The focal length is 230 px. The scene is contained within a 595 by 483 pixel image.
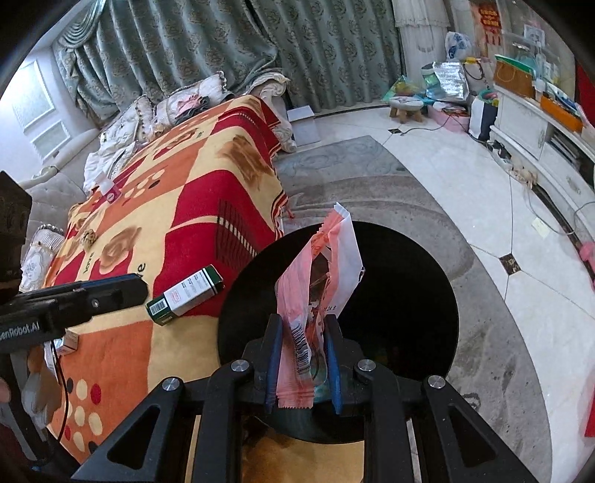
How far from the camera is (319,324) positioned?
0.374 feet

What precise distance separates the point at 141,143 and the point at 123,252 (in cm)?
167.8

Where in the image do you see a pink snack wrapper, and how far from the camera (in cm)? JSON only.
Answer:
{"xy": [320, 268], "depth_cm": 12.4}

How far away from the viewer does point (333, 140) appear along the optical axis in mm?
1299

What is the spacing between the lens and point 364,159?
1090 mm

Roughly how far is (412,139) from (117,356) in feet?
5.199

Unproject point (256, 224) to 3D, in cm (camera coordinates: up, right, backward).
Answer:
(6.9, -7.6, -39.3)

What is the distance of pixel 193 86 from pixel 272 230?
159.5 centimetres

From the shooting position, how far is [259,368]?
0.263ft

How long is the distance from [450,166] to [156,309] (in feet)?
4.293

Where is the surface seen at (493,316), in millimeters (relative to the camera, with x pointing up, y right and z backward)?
(-161, 597, -506)

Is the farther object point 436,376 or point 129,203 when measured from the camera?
point 129,203

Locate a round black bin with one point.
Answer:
(402, 297)

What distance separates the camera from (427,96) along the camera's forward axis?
1213 millimetres

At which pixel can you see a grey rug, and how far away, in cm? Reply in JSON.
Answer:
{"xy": [372, 178], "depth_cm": 97.9}

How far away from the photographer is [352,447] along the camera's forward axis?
0.462ft

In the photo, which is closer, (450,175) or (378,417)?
(378,417)

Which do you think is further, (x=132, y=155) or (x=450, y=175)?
(x=132, y=155)

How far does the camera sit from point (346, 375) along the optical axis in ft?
0.245

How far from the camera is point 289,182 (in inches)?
43.69
